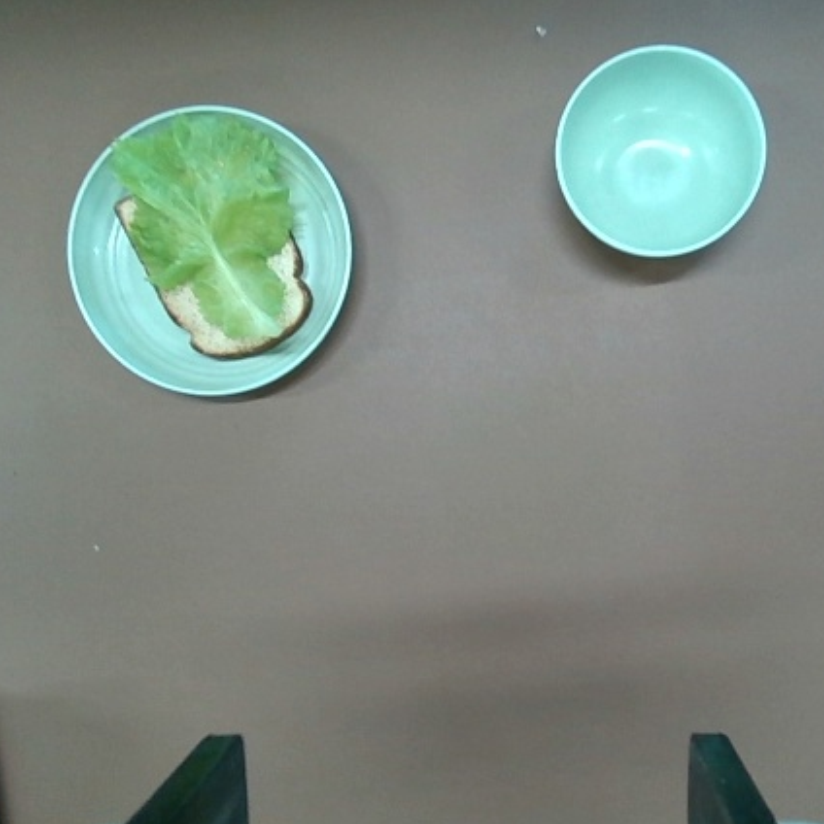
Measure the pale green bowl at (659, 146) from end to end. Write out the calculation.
Physical span ≈ 13.3 cm
Endpoints: (660, 45), (660, 257)
Span in pixels = 257 - 45 = 212 px
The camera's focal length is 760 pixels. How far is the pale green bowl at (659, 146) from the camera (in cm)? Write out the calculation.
Depth = focal length × physical span / span in pixels = 760 × 13.3 / 212 = 47.7 cm
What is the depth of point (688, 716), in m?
0.550
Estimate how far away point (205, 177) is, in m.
0.507
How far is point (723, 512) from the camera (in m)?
0.543
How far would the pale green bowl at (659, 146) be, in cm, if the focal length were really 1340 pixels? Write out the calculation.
Depth = focal length × physical span / span in pixels = 1340 × 13.3 / 212 = 84.1 cm
